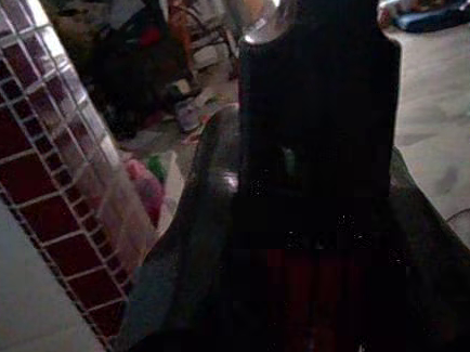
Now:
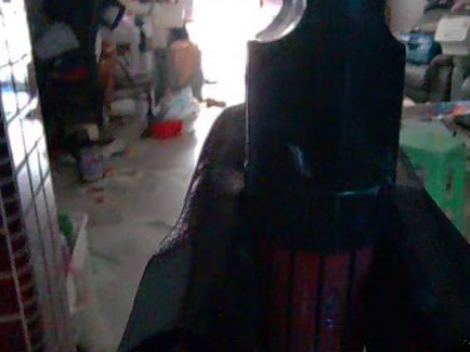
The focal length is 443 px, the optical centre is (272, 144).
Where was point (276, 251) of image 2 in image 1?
on the gripper
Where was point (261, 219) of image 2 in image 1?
on the gripper
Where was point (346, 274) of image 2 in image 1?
on the gripper
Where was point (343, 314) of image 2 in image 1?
on the gripper
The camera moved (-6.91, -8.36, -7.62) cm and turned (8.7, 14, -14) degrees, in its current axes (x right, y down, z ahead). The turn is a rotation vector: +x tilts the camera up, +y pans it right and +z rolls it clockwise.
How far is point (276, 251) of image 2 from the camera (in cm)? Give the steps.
Match in image 1: it moves with the camera, so can't triangulate
Depth ≈ 6.7 cm
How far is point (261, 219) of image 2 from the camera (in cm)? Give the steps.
Match in image 1: it moves with the camera, so can't triangulate
Depth ≈ 6.8 cm
